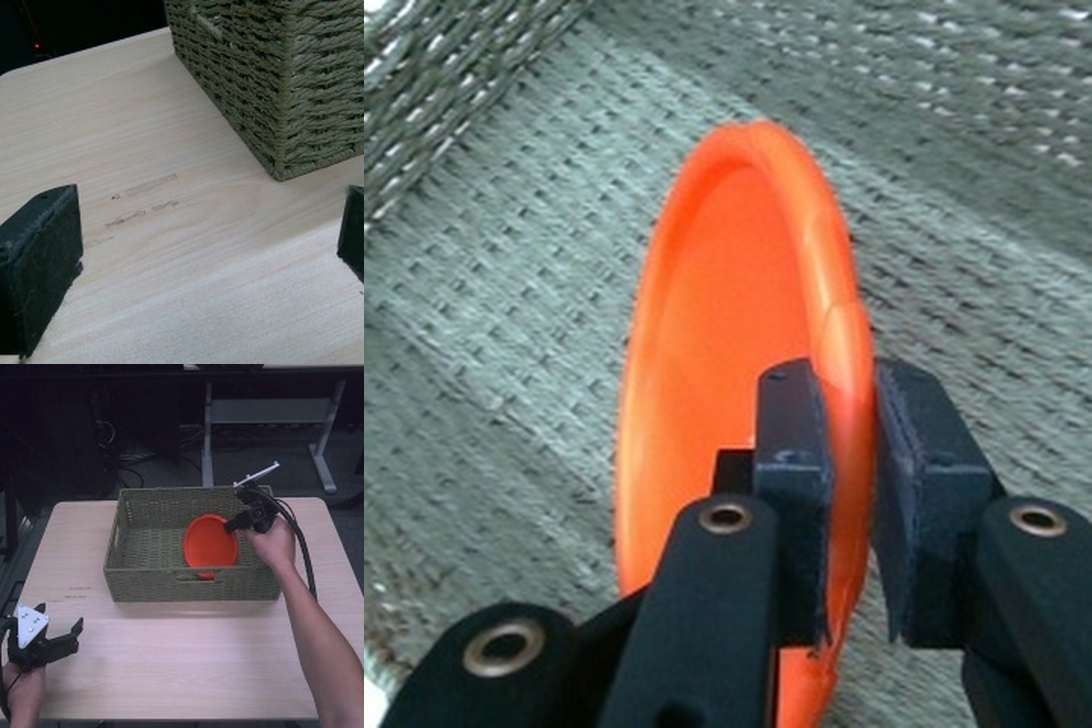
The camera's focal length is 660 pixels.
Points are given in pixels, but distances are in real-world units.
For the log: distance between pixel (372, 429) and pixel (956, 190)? 254 mm
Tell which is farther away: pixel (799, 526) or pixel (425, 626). pixel (425, 626)
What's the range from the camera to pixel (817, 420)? 84 mm
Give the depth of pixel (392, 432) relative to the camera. 276 mm
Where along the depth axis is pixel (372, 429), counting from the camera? 279 mm
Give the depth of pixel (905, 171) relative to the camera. 258 mm
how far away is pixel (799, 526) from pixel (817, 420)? 15 mm
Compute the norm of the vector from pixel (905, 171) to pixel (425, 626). 230 mm
